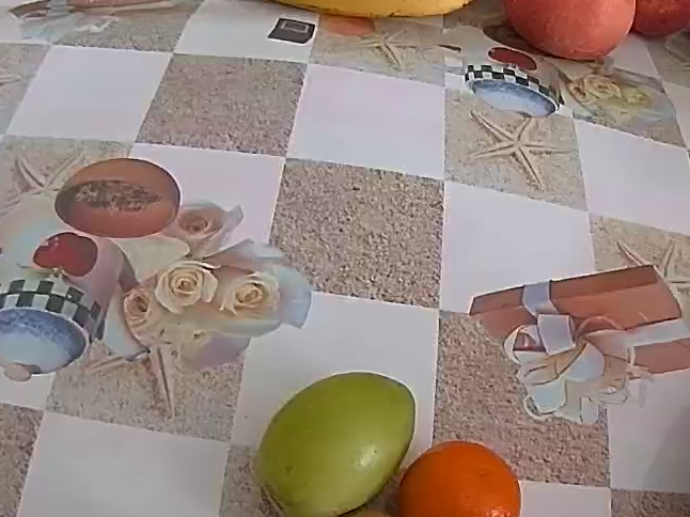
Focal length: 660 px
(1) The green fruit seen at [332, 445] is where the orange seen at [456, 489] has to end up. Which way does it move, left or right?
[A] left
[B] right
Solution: [A]
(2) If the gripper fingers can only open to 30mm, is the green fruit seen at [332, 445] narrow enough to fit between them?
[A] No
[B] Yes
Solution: [A]
